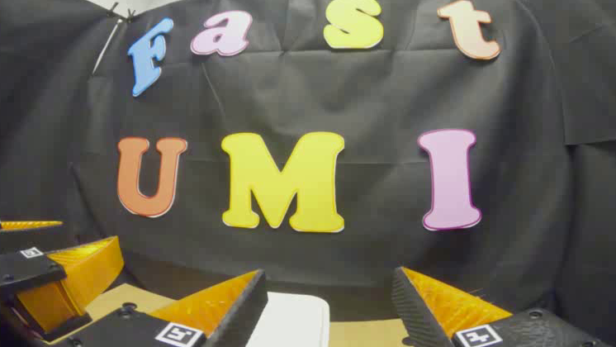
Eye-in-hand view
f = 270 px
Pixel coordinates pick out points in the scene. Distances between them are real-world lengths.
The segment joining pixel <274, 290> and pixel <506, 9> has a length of 135 cm.
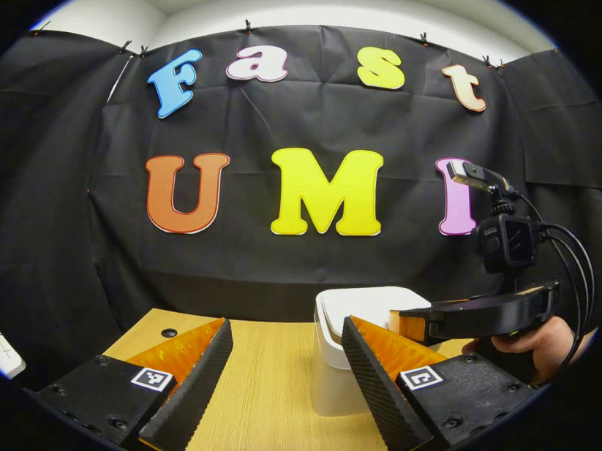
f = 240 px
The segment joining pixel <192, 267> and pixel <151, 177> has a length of 35 cm.
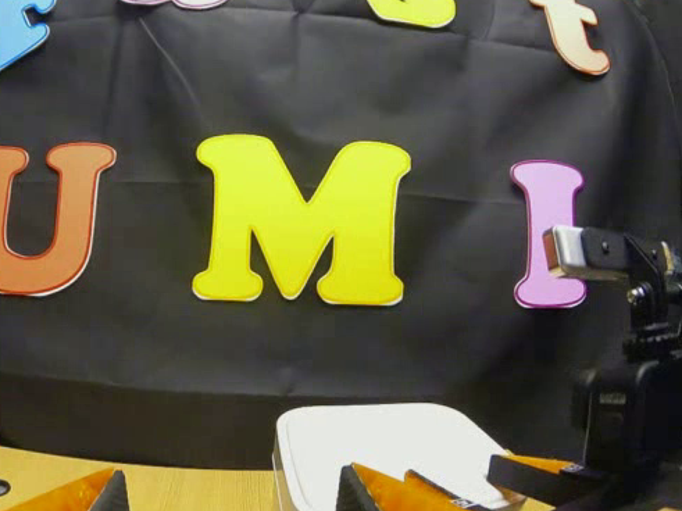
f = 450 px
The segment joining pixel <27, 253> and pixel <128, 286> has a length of 18 cm.
